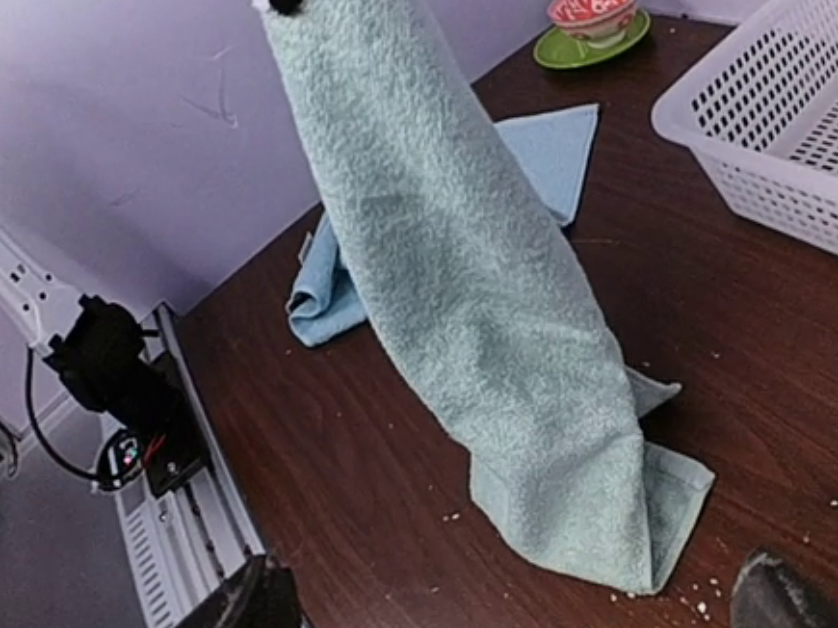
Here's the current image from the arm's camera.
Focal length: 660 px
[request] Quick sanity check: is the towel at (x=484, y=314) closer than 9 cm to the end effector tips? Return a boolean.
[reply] False
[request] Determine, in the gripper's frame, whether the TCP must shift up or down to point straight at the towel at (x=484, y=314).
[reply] Down
